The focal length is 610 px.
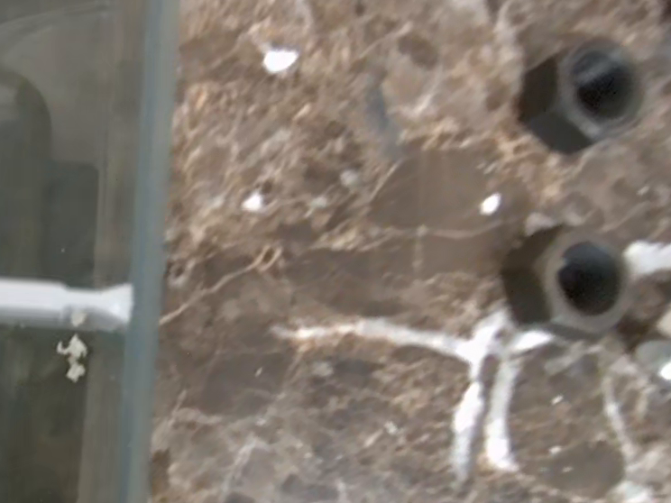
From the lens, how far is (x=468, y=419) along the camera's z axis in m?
0.145

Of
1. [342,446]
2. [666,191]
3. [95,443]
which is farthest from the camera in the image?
[666,191]

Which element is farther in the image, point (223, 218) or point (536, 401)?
point (536, 401)

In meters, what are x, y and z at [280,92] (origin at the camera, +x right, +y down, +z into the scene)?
(-0.013, -0.033, 0.140)

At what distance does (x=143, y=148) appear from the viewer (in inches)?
4.90

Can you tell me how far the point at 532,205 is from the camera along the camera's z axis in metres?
0.160

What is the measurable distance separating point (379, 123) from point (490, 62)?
0.031 metres

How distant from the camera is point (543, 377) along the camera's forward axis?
154mm

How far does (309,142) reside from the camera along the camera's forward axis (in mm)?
141

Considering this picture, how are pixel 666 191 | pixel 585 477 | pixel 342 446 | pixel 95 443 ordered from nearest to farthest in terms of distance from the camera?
pixel 95 443, pixel 342 446, pixel 585 477, pixel 666 191

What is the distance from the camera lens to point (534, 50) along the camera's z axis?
0.547ft

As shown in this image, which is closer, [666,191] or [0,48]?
[0,48]

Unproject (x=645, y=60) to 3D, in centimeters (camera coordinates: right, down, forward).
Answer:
(6.9, -4.2, 17.8)

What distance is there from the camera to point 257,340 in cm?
12.9

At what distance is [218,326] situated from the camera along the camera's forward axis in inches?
4.97

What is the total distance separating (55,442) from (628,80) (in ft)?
0.470

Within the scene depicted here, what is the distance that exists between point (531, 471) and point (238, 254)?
0.078 meters

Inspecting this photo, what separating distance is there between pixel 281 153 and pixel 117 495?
0.076 metres

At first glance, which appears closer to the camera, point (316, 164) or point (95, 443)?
point (95, 443)

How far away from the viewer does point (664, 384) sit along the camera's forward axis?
0.532 feet

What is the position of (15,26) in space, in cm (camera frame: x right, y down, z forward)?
(-6.6, -4.5, 11.7)

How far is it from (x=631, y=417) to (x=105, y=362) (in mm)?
119
